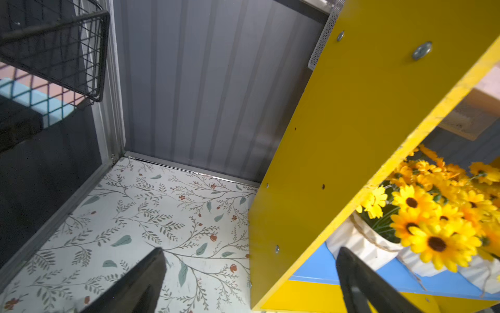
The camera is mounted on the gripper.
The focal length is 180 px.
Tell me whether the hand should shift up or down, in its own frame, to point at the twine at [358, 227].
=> Down
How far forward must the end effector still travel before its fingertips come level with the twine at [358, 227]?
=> 12.1 centimetres
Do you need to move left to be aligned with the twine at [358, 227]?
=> No
